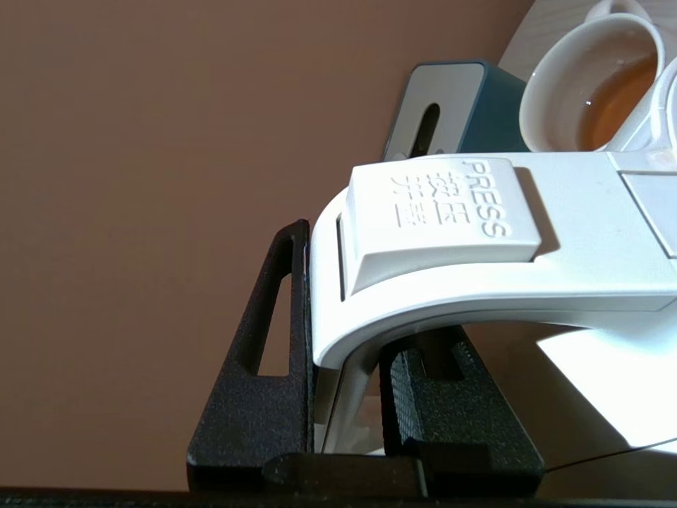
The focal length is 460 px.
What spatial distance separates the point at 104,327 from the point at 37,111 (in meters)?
0.214

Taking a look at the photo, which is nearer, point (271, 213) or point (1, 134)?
point (1, 134)

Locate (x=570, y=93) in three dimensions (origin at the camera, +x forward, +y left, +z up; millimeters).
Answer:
(339, -163, 113)

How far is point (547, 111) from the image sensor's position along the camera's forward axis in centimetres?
33.8

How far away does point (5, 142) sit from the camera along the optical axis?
370 mm

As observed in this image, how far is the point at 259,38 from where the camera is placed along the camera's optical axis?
425 mm

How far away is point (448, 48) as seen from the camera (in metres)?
0.501

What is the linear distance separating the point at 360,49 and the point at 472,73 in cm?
12.5

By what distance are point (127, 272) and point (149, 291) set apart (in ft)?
0.099

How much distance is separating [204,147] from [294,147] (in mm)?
90

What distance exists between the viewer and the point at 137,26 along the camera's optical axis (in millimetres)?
384

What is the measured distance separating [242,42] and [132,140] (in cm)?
13.6

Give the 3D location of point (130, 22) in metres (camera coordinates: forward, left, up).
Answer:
(0.381, 0.178, 0.198)

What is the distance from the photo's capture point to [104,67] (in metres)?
0.383

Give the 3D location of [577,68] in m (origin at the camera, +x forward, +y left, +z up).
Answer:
(0.331, -0.164, 0.128)

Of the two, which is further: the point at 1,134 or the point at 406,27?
the point at 406,27

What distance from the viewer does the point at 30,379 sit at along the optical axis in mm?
441

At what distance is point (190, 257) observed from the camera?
0.464m

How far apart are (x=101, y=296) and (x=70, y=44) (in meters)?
0.232

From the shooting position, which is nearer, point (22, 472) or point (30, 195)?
point (30, 195)

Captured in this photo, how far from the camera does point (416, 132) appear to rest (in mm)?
458
